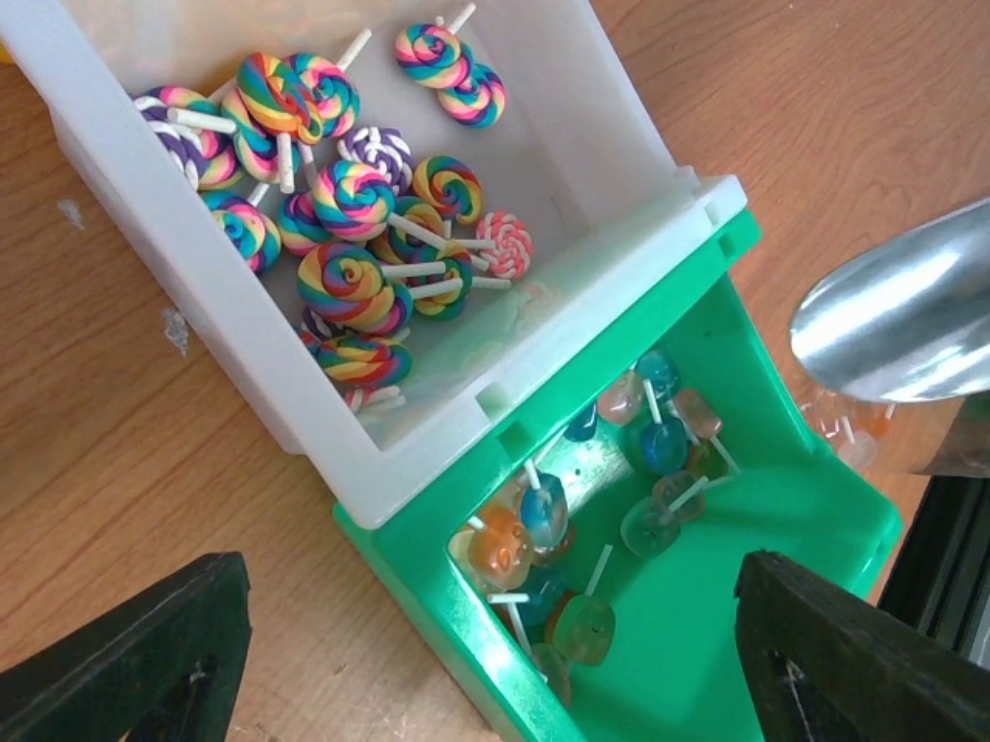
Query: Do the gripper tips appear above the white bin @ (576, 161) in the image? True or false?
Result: False.
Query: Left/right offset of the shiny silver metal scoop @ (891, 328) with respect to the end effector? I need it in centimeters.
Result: From here, 12.5 cm right.
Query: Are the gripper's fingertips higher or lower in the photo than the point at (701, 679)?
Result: The gripper's fingertips are higher in the photo.
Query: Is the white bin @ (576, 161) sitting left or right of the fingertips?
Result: Going by the photo, right.
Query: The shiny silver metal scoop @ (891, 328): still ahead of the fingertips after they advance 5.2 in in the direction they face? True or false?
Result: false
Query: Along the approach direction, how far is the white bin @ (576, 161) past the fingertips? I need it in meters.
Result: 0.171 m more.
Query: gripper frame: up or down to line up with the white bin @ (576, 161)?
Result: You'd move up.
